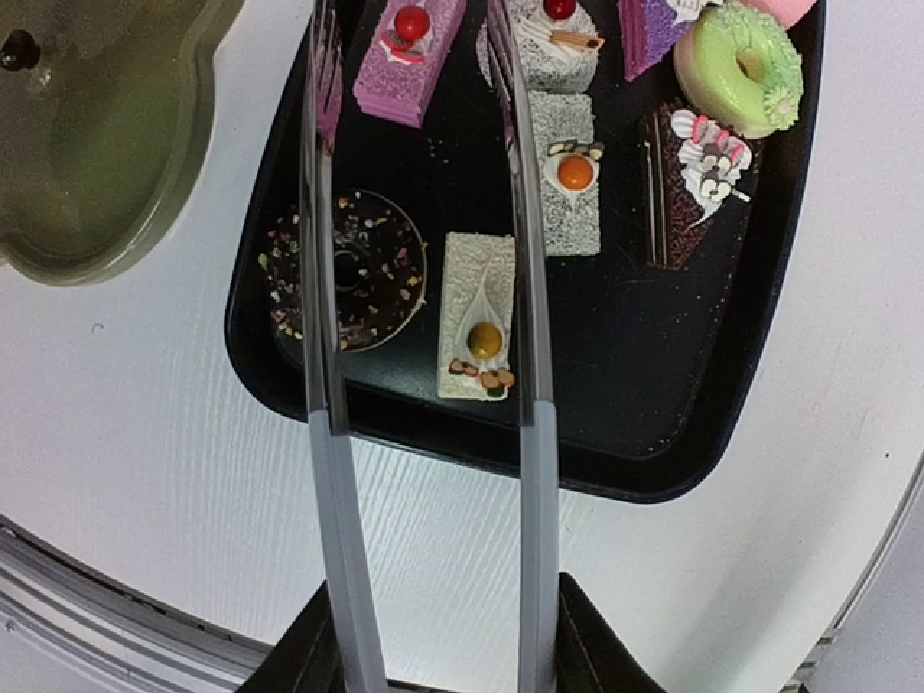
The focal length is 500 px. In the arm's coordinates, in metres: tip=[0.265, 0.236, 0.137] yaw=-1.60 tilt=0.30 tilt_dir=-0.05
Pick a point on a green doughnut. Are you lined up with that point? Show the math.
Green doughnut: at (737, 61)
Where the gripper would land: (446, 413)
Error right in the picture ~ 0.134 m
Error up in the picture ~ 0.166 m
Picture right, in the arm's axes = (cos(yaw), sin(yaw)) = (cos(-1.60), sin(-1.60)) = (-0.029, -1.000)
Picture up, in the arm's axes = (-sin(yaw), cos(yaw)) = (1.000, -0.029)
Move = error right * picture right + error up * picture up = 0.134 * (-0.029, -1.000) + 0.166 * (1.000, -0.029) = (0.162, -0.139) m
Goal = tip + move = (0.265, 0.236) + (0.162, -0.139) = (0.427, 0.097) m
Length of the move = sqrt(0.162**2 + (-0.139)**2) = 0.213 m
Lined up (within 0.02 m)? 0.213 >= 0.02, so no
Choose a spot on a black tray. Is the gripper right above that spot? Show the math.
Black tray: at (656, 347)
Where the gripper would land: (446, 413)
Error right in the picture ~ 0.102 m
Error up in the picture ~ 0.029 m
Picture right, in the arm's axes = (cos(yaw), sin(yaw)) = (cos(-1.60), sin(-1.60)) = (-0.029, -1.000)
Picture up, in the arm's axes = (-sin(yaw), cos(yaw)) = (1.000, -0.029)
Move = error right * picture right + error up * picture up = 0.102 * (-0.029, -1.000) + 0.029 * (1.000, -0.029) = (0.026, -0.103) m
Goal = tip + move = (0.265, 0.236) + (0.026, -0.103) = (0.291, 0.133) m
Length of the move = sqrt(0.026**2 + (-0.103)**2) = 0.106 m
Lined up (within 0.02 m)? 0.106 >= 0.02, so no
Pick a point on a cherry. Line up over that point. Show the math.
Cherry: at (412, 20)
Where the gripper would land: (446, 413)
Error right in the picture ~ -0.012 m
Error up in the picture ~ 0.162 m
Picture right, in the arm's axes = (cos(yaw), sin(yaw)) = (cos(-1.60), sin(-1.60)) = (-0.029, -1.000)
Picture up, in the arm's axes = (-sin(yaw), cos(yaw)) = (1.000, -0.029)
Move = error right * picture right + error up * picture up = -0.012 * (-0.029, -1.000) + 0.162 * (1.000, -0.029) = (0.162, 0.007) m
Goal = tip + move = (0.265, 0.236) + (0.162, 0.007) = (0.427, 0.243) m
Length of the move = sqrt(0.162**2 + 0.007**2) = 0.162 m
Already lined up (within 0.02 m)? 0.162 >= 0.02, so no
